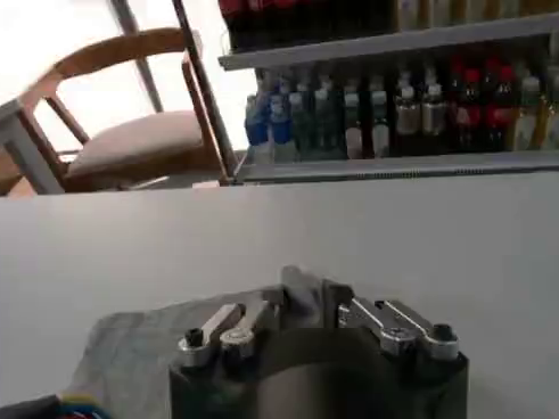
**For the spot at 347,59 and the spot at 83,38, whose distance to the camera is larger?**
spot at 83,38

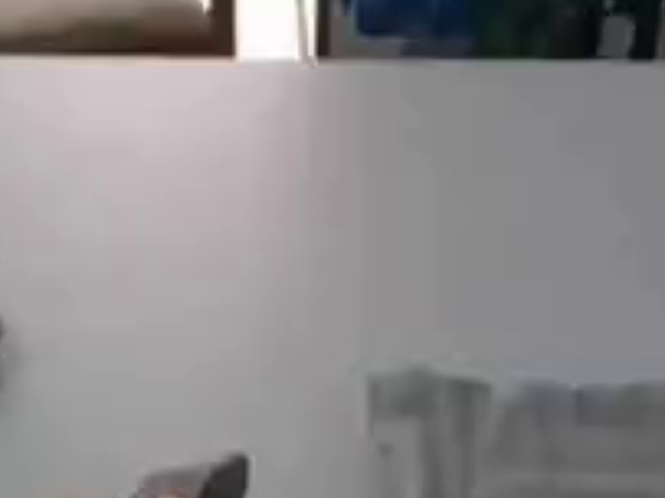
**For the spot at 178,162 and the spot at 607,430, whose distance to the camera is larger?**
spot at 178,162

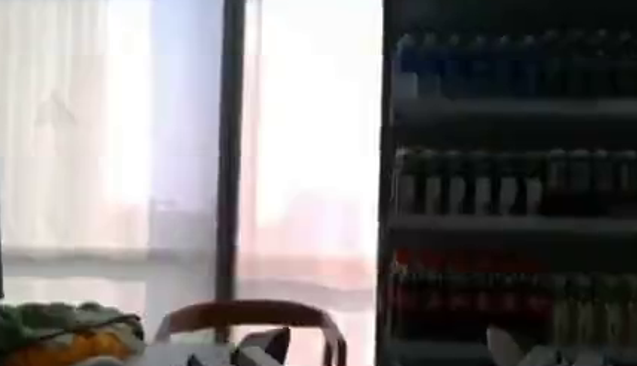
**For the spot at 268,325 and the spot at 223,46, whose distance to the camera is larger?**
spot at 223,46

